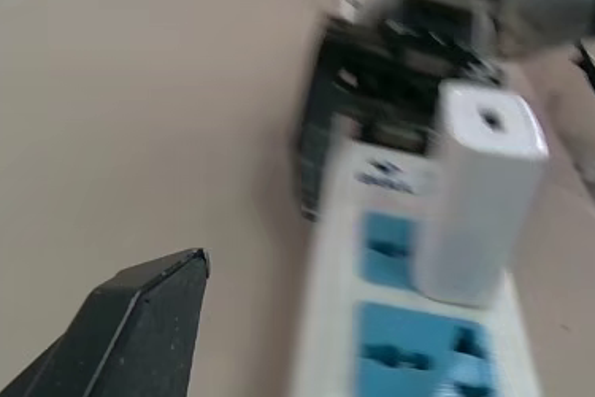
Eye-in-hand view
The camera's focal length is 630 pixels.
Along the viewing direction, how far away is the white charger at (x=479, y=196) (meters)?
Roughly 0.140 m from the viewpoint.
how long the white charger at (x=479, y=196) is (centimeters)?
About 5.5 cm, I think.
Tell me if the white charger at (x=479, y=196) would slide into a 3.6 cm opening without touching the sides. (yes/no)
Yes.
